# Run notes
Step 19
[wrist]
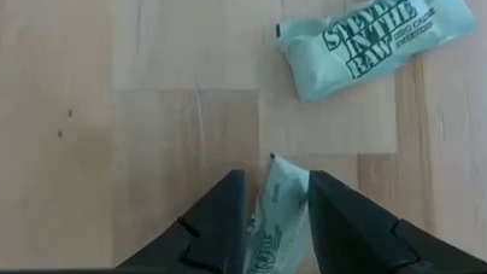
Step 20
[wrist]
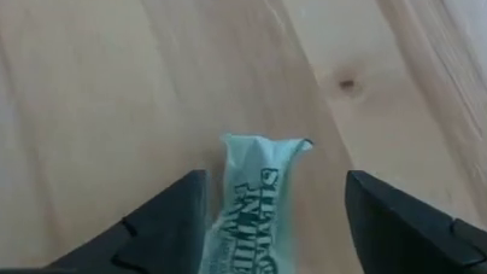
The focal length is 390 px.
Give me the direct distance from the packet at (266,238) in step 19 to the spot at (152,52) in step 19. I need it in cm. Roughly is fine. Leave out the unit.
6
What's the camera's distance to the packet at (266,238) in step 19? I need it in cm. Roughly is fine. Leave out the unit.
11
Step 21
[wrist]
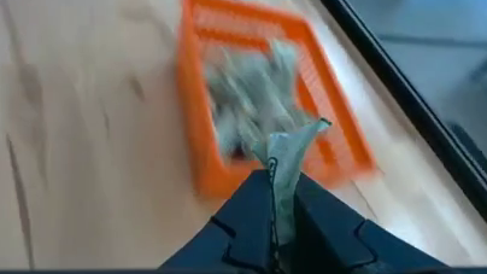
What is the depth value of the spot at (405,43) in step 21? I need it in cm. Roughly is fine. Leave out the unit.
265
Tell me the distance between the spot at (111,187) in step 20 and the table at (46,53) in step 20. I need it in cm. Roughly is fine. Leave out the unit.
5
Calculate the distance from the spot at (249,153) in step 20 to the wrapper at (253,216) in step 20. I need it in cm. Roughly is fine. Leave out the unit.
2
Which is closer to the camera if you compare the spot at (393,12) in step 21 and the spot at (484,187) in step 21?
spot at (484,187) in step 21
